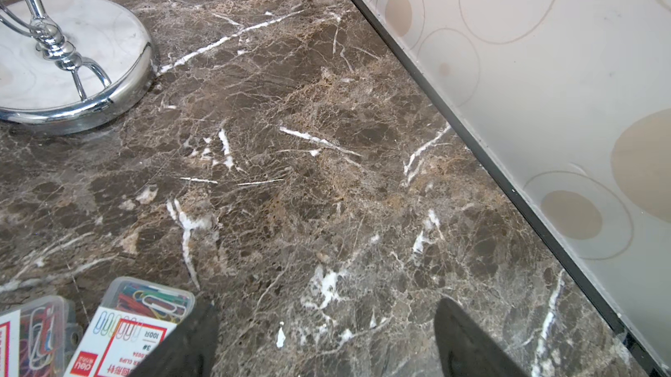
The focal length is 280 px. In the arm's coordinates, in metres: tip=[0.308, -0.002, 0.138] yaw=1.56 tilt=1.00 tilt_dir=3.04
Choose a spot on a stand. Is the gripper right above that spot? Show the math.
Stand: at (18, 84)
Spot straight below the gripper: (302, 324)
Gap right in the picture: about -0.241 m
Gap up in the picture: about 0.154 m
Picture right, in the arm's axes = (cos(yaw), sin(yaw)) = (cos(1.56), sin(1.56)) = (0.011, 1.000)
Picture up, in the arm's axes = (-sin(yaw), cos(yaw)) = (-1.000, 0.011)
Move = gap right * picture right + gap up * picture up = -0.241 * (0.011, 1.000) + 0.154 * (-1.000, 0.011) = (-0.157, -0.239) m
Target = tip + move = (0.308, -0.002) + (-0.157, -0.239) = (0.151, -0.241) m
Length of the move = sqrt((-0.157)^2 + (-0.239)^2) = 0.286 m
Lined up (within 0.02 m)? 0.286 >= 0.02, so no
